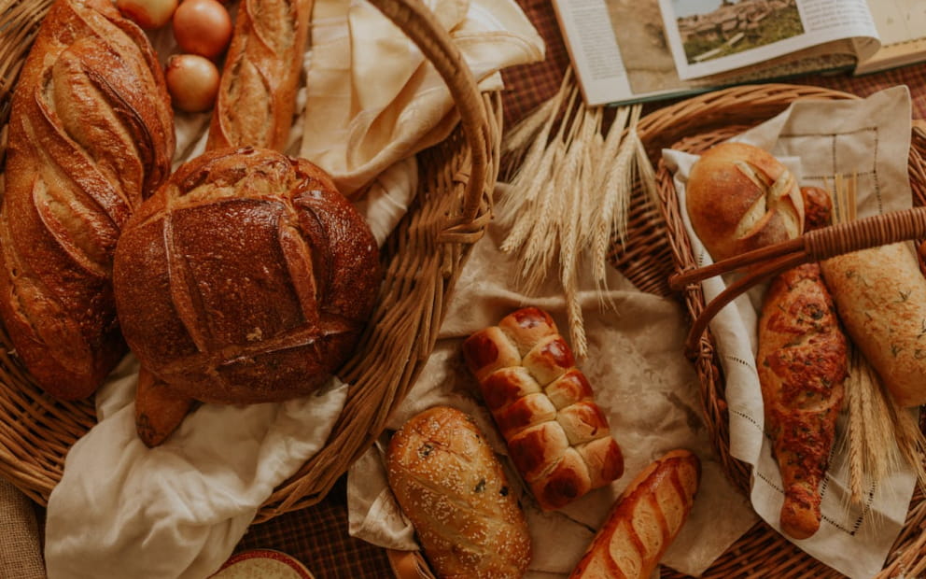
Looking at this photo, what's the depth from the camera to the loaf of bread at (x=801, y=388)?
35.8in.
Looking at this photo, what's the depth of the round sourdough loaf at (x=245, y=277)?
32.0in.
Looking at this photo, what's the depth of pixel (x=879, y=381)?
37.0in.
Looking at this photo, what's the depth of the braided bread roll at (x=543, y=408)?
36.5in.
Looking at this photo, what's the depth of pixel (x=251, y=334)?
32.2in.
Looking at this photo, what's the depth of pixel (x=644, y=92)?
41.7in.
